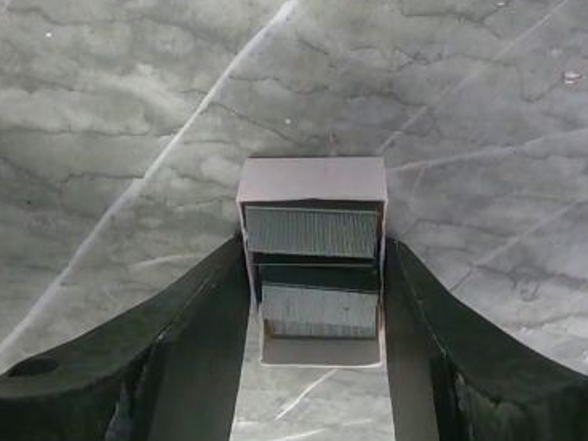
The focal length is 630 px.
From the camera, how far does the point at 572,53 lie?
113 millimetres

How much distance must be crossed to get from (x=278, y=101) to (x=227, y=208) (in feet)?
0.10

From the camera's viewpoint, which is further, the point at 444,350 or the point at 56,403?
the point at 444,350

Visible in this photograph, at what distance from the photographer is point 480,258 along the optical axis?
148 millimetres

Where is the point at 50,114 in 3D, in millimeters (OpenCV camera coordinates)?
(-50, -22, 131)

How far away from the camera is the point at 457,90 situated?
120 millimetres

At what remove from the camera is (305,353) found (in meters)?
0.15

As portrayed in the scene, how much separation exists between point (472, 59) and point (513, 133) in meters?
0.02

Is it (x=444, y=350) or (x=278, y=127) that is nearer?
(x=444, y=350)

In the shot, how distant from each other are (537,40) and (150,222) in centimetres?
9.3

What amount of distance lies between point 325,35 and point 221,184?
0.04m

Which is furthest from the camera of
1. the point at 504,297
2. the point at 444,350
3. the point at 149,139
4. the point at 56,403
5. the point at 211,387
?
the point at 504,297

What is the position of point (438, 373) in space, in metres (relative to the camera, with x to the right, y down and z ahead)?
(0.017, 0.018, 0.075)

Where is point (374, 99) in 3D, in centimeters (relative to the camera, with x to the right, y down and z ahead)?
(1.6, -2.4, 12.3)

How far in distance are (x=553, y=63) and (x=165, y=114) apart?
0.08 meters

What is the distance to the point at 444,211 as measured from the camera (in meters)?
0.14

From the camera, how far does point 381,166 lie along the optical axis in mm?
129

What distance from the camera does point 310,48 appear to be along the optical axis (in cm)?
11.7

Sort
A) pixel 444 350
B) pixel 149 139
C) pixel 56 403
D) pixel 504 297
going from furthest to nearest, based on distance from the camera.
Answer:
pixel 504 297 > pixel 149 139 > pixel 444 350 > pixel 56 403

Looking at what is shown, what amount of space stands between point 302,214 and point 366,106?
0.99 inches

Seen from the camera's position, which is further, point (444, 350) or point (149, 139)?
point (149, 139)

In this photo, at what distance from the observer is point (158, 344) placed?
88 millimetres

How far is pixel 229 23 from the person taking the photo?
0.12 metres
